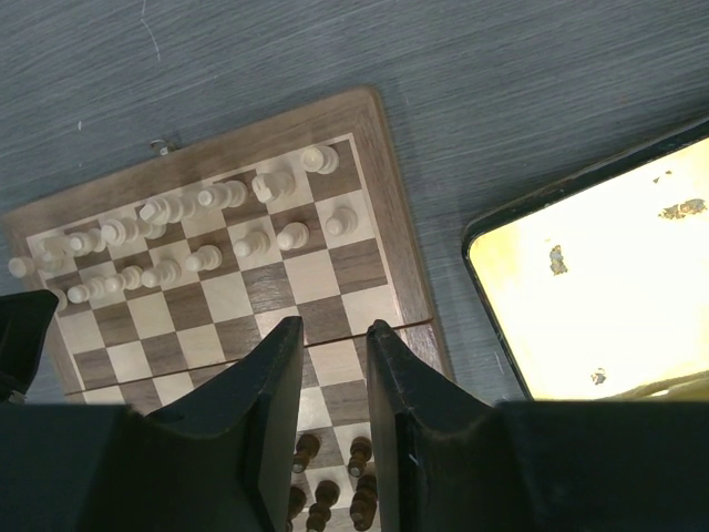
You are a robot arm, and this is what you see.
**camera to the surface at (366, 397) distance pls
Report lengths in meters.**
0.312 m

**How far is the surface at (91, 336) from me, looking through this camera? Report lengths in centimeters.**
34.4 cm

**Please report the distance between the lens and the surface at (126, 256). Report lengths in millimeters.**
327 mm

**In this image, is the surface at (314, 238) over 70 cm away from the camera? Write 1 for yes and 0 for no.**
0

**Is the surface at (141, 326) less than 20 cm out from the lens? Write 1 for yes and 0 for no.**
0

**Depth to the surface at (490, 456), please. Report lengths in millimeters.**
38 mm

